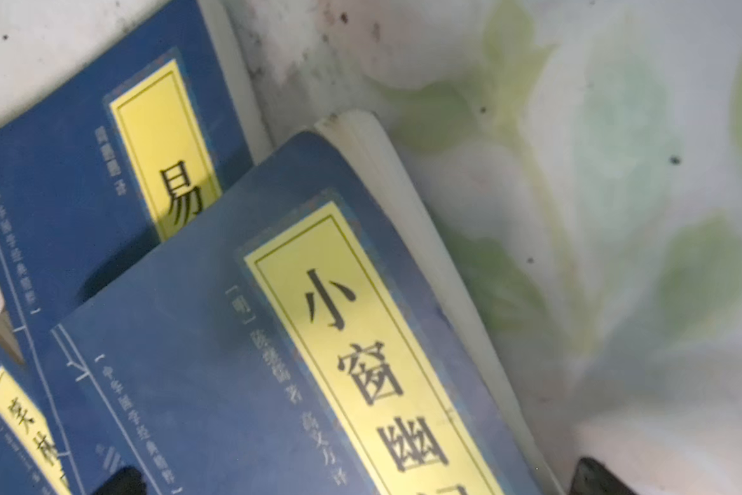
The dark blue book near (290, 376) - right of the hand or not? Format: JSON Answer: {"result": false}
